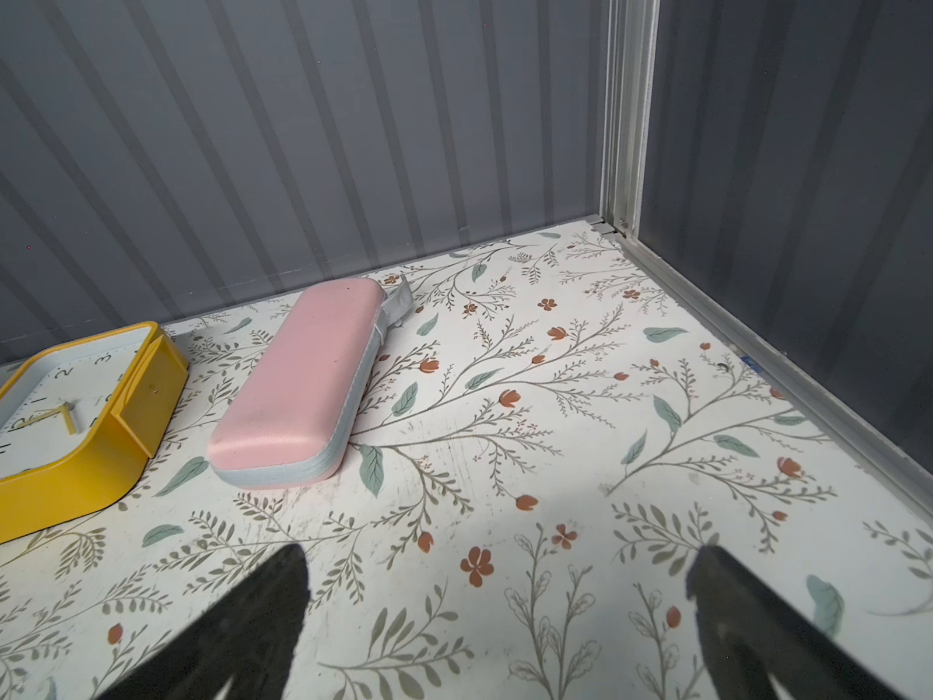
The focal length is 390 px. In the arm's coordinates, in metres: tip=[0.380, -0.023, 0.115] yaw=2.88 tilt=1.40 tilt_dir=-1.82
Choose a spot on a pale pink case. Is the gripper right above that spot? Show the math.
Pale pink case: pixel (283, 431)
Going straight down, the gripper lands: below the picture
Offset right in the picture ≈ -0.135 m
Offset up in the picture ≈ 0.105 m
Picture right, in the arm's axes = (cos(yaw), sin(yaw)) = (cos(2.88), sin(2.88)) = (-0.966, 0.259)
Picture up, in the arm's axes = (-sin(yaw), cos(yaw)) = (-0.259, -0.966)
Move = offset right * picture right + offset up * picture up = -0.135 * (-0.966, 0.259) + 0.105 * (-0.259, -0.966) = (0.103, -0.136) m
Goal = tip + move = (0.380, -0.023) + (0.103, -0.136) = (0.483, -0.159) m
Distance to move = sqrt(0.103^2 + (-0.136)^2) = 0.171 m
Lined up (within 0.02 m)? 0.171 >= 0.02, so no
